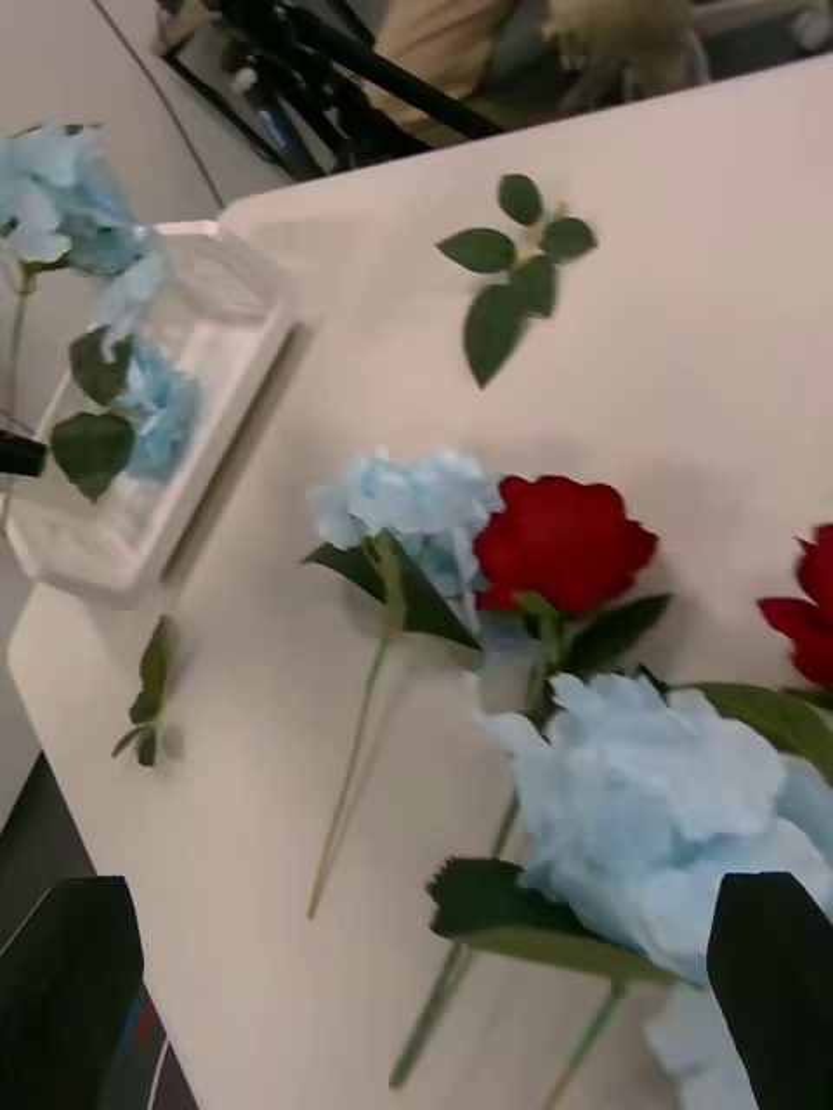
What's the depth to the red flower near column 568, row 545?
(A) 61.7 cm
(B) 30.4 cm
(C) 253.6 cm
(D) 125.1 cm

(B)

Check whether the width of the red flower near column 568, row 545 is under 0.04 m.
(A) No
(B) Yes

(A)

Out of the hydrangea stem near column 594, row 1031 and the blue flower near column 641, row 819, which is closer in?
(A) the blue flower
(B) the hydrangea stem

(A)

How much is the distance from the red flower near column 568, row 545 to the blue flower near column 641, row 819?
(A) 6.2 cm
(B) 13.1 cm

(B)

